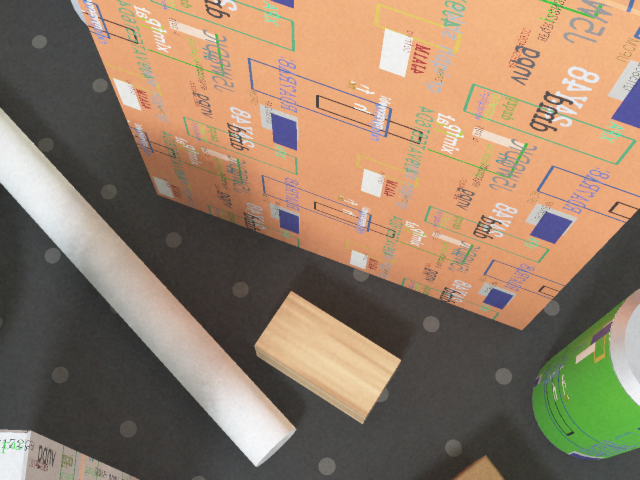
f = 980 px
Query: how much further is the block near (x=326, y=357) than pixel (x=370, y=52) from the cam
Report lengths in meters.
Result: 0.167
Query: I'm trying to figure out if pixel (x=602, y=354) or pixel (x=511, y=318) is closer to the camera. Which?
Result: pixel (x=602, y=354)
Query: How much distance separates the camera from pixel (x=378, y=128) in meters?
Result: 0.330
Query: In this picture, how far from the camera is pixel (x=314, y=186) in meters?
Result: 0.404
